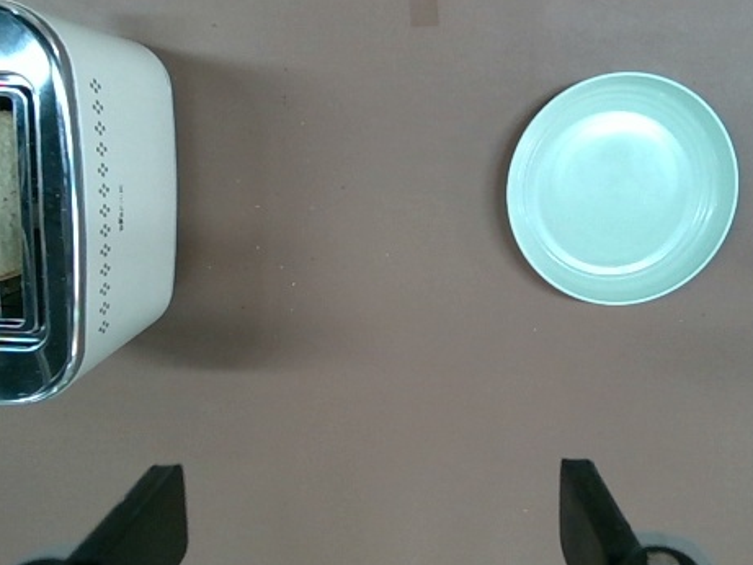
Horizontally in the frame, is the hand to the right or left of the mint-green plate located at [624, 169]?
Left.
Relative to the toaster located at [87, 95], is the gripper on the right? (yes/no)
Yes.
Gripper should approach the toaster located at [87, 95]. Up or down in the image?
Up.
